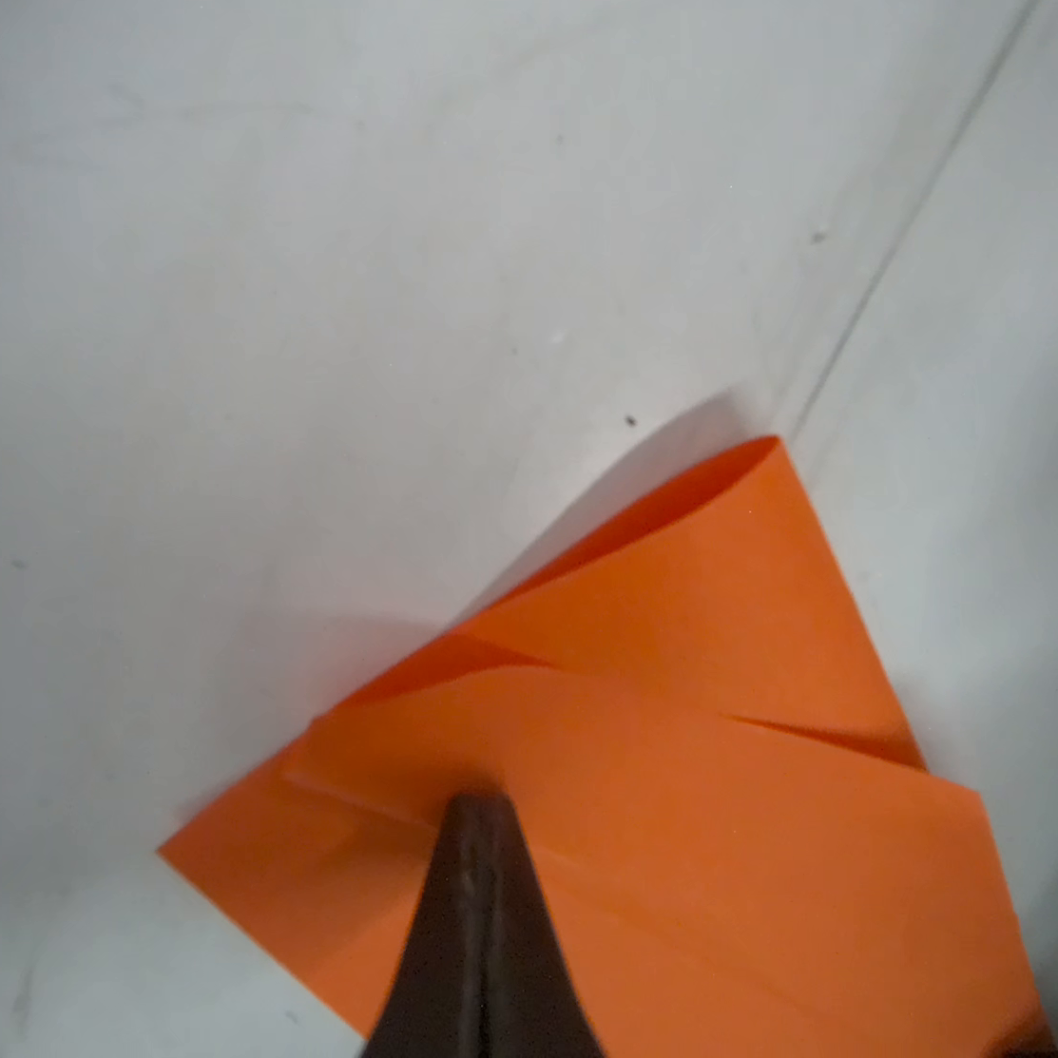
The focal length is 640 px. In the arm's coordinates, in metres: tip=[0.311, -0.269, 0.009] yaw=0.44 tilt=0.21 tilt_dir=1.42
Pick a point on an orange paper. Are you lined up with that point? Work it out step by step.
Orange paper: pixel (777, 894)
Where the gripper would land: (470, 830)
Gap right in the picture ≈ 0.051 m
Gap up in the picture ≈ -0.018 m
Picture right, in the arm's axes = (cos(yaw), sin(yaw)) = (cos(0.44), sin(0.44)) = (0.905, 0.426)
Picture up, in the arm's axes = (-sin(yaw), cos(yaw)) = (-0.426, 0.905)
Move = gap right · picture right + gap up · picture up = 0.051 · (0.905, 0.426) + (-0.018) · (-0.426, 0.905) = (0.054, 0.005) m
New position = tip + move = (0.311, -0.269) + (0.054, 0.005) = (0.365, -0.264) m
Length of the move = √(0.054² + 0.005²) = 0.054 m
Lined up (within 0.02 m)? 0.054 ≥ 0.02, so no
